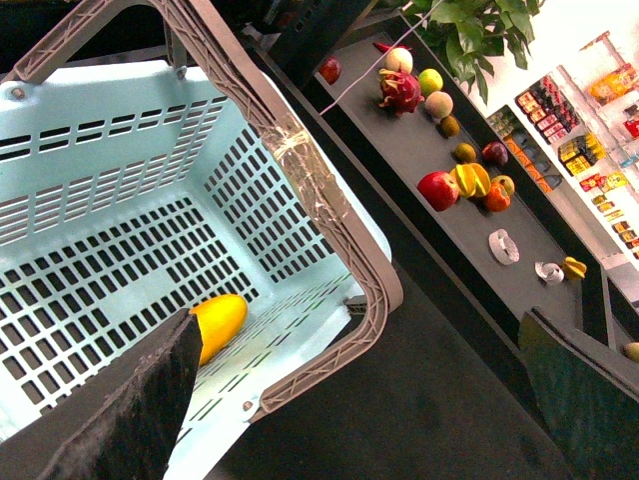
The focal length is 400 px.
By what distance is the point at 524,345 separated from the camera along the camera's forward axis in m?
0.10

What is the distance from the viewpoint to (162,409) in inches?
3.22

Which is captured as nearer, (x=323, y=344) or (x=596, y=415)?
(x=596, y=415)

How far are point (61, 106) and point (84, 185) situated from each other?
114mm

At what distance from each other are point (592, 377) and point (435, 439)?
670mm

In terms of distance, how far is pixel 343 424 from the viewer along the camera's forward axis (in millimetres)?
560

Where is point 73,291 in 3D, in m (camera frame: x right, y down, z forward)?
(-0.255, 0.048, 0.411)

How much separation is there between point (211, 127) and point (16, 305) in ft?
0.91

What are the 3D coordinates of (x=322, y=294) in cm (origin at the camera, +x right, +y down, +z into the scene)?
(0.4, 5.3, 43.6)

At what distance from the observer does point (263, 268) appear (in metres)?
0.57

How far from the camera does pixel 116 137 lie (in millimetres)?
364

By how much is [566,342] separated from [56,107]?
34.3 cm

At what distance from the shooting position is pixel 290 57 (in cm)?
74.7

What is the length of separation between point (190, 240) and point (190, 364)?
1.490 feet

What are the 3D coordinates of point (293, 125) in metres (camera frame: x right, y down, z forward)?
(-0.016, -0.071, 0.237)

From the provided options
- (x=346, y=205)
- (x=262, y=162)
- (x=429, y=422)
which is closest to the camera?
(x=346, y=205)

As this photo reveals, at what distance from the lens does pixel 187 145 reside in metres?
0.48

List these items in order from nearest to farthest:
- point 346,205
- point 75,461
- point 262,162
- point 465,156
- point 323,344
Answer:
point 75,461, point 346,205, point 323,344, point 262,162, point 465,156

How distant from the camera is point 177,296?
483 mm

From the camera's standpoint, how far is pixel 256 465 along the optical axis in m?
0.45

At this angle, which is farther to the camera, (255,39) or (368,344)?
(255,39)

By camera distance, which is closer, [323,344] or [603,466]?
[603,466]

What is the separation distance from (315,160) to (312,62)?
1.938 ft
